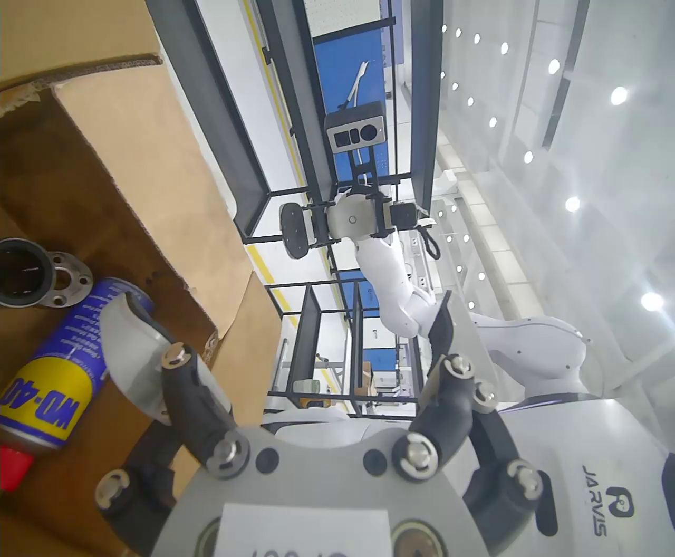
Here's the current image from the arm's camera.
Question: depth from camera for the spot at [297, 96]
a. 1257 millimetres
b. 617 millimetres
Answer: b. 617 millimetres

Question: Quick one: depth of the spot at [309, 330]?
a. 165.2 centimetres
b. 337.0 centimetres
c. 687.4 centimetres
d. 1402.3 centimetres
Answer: a. 165.2 centimetres

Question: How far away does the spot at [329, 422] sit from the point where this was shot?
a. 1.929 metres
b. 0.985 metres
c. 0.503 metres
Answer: c. 0.503 metres

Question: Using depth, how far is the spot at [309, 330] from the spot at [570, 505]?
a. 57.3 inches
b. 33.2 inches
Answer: a. 57.3 inches

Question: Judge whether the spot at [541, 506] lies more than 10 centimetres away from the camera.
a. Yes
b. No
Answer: a. Yes

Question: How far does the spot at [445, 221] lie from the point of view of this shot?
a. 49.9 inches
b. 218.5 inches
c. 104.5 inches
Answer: b. 218.5 inches

